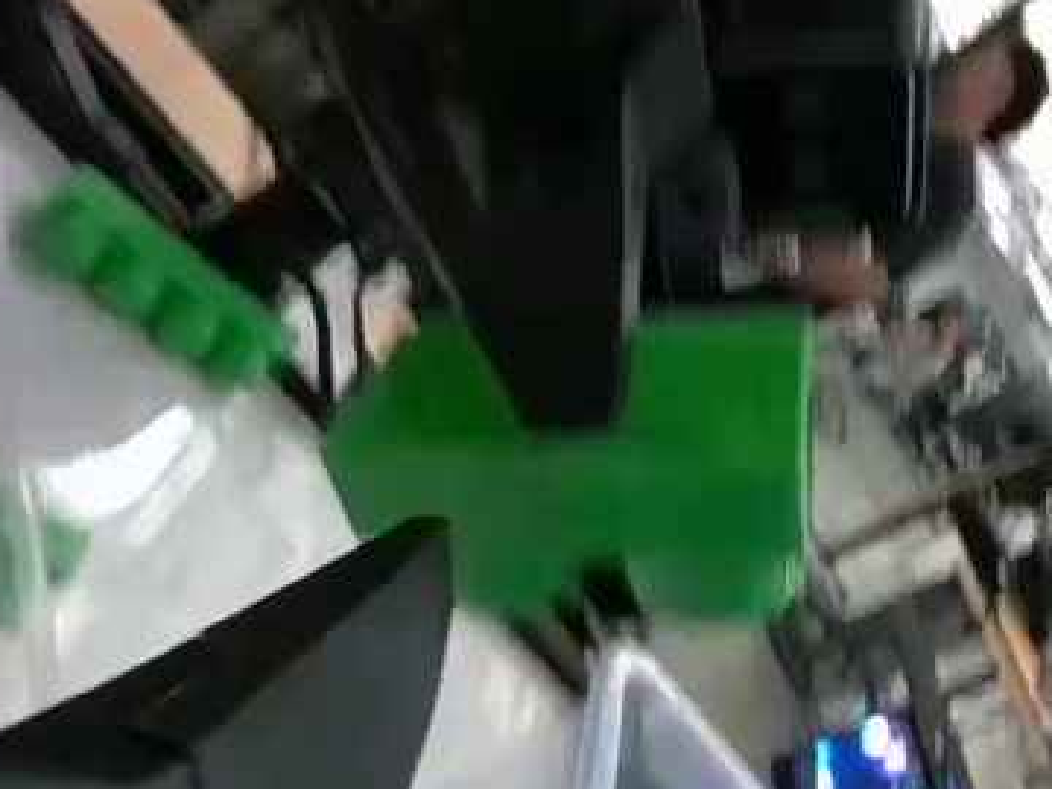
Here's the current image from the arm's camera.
To approach the small green studded plastic brick near <100, 244>, should a gripper at the image's centre head left or right in the picture? Return JSON. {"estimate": "left"}
Would a leftward swipe starting at the green block near <670, 498>, as seen by the camera, head toward the small green studded plastic brick near <100, 244>? Return JSON. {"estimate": "yes"}
Dragging both straight at the camera, does the green block near <670, 498> reach it after the small green studded plastic brick near <100, 244>? Return JSON. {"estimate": "no"}
